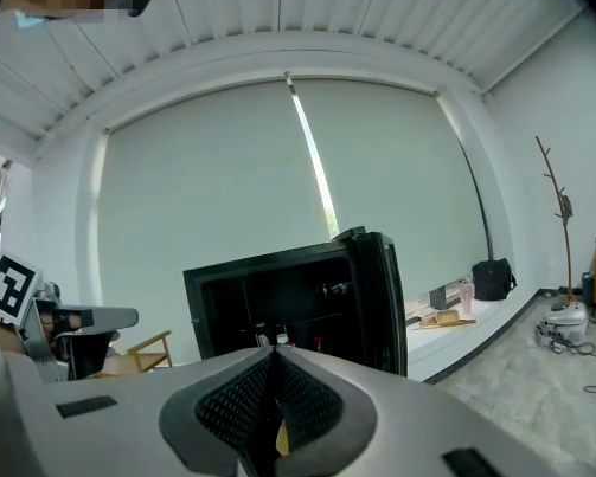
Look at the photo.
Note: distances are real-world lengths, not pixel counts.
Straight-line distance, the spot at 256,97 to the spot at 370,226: 138 cm.
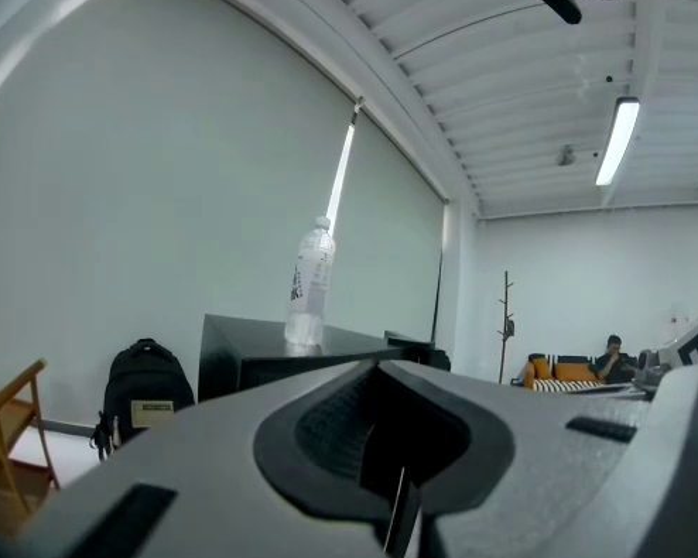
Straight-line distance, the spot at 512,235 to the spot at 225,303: 388 cm.
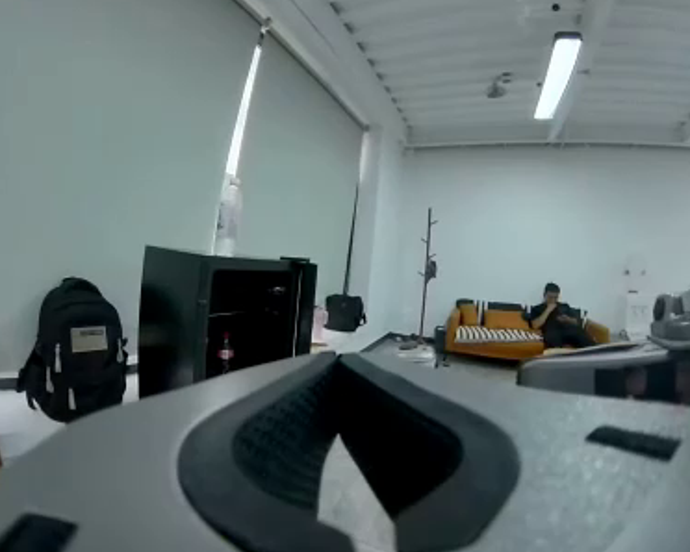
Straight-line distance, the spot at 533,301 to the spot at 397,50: 340 cm.
